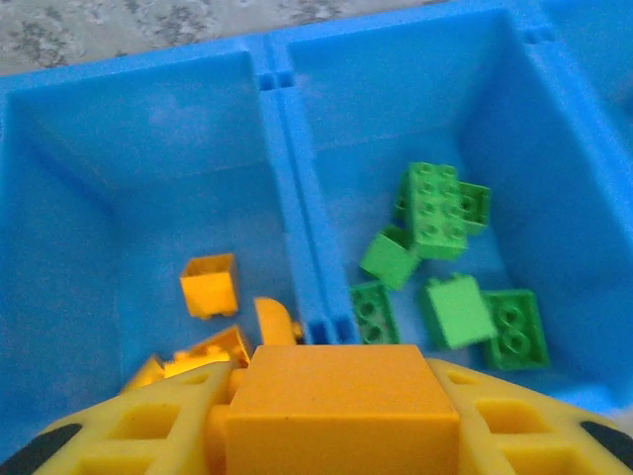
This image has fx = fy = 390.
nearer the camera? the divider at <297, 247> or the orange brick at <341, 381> The orange brick is nearer the lens.
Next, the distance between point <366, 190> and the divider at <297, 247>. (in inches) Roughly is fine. About 6in apart.
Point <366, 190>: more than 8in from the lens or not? Yes
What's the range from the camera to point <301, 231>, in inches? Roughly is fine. Approximately 7in.
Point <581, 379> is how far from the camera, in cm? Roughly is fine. The depth is 22cm.
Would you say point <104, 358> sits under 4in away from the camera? No
